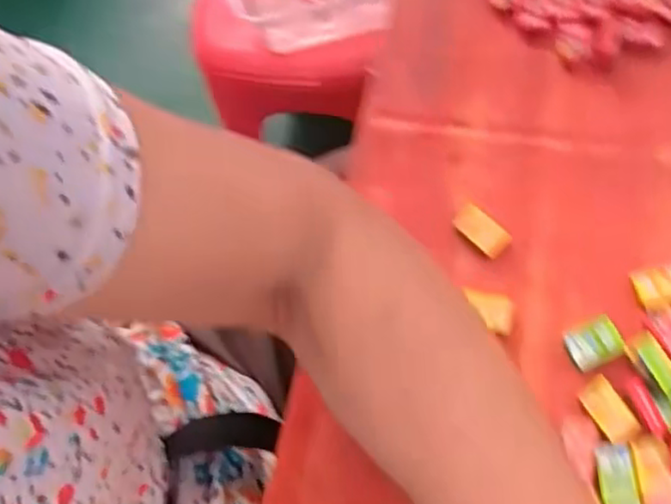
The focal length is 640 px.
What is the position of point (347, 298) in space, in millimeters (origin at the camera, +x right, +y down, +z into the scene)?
(6, 17, 233)

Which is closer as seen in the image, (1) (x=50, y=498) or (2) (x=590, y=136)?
(1) (x=50, y=498)

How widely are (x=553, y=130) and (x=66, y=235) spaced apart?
0.259 m

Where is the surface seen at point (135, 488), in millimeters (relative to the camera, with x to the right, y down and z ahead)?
(-74, 92, 267)

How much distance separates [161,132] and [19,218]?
0.204 feet

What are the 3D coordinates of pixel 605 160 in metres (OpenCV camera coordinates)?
(0.149, -0.051, 0.337)

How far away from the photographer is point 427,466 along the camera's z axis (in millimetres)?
226

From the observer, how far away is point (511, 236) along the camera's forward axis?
12.88 inches

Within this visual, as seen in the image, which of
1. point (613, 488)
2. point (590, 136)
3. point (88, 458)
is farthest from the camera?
point (590, 136)

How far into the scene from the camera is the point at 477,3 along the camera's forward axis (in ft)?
1.297

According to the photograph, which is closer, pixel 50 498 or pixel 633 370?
pixel 50 498

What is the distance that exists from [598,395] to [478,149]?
0.152 metres

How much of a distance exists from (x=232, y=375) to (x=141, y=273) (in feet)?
0.668

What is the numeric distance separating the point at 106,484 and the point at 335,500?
10.3 centimetres

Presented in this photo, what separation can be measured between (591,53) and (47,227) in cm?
30.0

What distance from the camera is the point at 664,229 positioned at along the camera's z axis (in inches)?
12.43

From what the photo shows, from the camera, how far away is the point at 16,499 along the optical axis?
0.211 metres

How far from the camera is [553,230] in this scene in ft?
1.075

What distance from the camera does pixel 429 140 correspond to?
0.367 metres

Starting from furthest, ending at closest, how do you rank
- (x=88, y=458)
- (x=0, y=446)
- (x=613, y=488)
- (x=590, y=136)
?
1. (x=590, y=136)
2. (x=613, y=488)
3. (x=88, y=458)
4. (x=0, y=446)

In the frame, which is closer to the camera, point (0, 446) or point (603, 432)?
point (0, 446)

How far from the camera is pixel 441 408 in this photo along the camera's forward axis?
0.222 metres

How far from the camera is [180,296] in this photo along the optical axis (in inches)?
9.32
